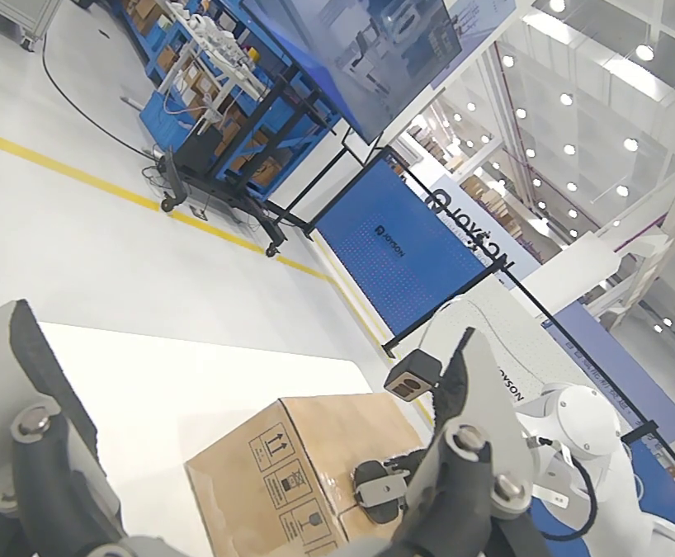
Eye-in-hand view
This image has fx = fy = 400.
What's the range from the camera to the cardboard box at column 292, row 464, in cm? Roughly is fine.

36 cm

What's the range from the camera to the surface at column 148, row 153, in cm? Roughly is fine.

260 cm

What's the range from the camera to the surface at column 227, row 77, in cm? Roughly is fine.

267 cm

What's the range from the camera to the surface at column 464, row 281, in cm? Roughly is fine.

341 cm

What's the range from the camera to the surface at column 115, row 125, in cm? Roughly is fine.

248 cm

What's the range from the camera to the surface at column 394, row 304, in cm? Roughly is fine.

365 cm

